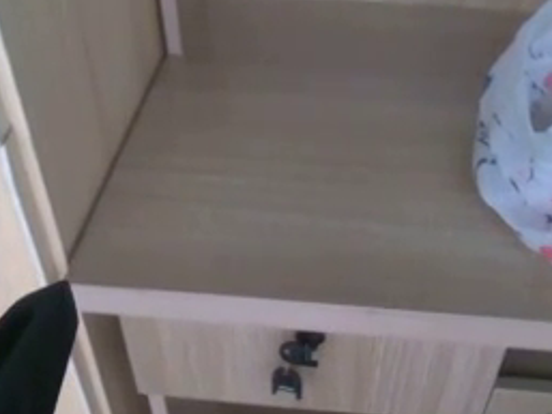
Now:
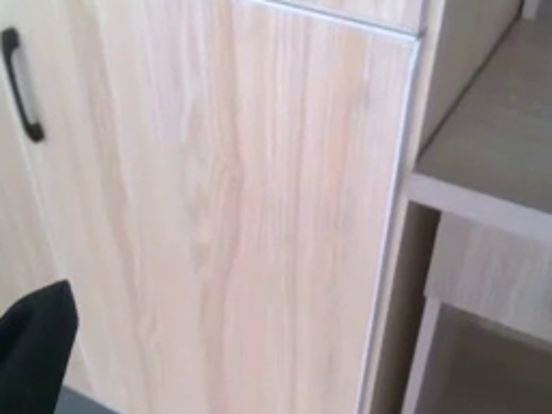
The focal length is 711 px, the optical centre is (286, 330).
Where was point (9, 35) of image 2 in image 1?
out of view
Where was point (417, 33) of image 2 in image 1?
out of view
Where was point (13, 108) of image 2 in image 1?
out of view
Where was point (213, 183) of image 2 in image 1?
out of view
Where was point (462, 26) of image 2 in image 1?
[69, 104]
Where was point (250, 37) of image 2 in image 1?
out of view
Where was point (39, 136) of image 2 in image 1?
out of view
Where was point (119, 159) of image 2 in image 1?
out of view
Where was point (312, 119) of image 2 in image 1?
out of view
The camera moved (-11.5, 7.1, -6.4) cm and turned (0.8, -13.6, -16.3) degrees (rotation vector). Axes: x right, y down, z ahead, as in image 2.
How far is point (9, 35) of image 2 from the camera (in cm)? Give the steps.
In image 1: out of view, so can't triangulate
Depth by eye ≈ 61.5 cm
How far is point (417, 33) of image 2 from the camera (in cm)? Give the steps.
In image 1: out of view, so can't triangulate
Depth by eye ≈ 46.4 cm
